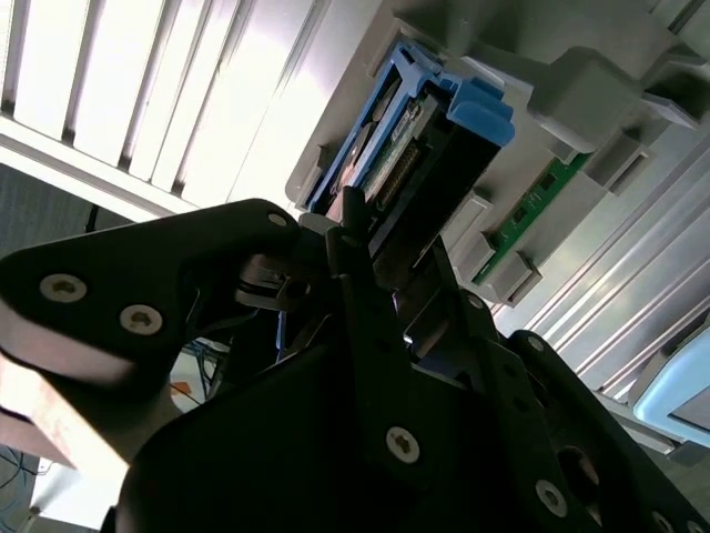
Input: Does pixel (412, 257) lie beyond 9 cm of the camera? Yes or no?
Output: yes
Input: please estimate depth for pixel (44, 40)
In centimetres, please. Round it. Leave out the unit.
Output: 27
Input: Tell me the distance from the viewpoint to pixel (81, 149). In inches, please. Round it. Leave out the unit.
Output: 12
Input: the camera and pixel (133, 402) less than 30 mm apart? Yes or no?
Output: no
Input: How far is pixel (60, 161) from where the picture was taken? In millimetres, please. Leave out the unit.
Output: 318
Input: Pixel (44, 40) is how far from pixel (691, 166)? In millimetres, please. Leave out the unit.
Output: 450
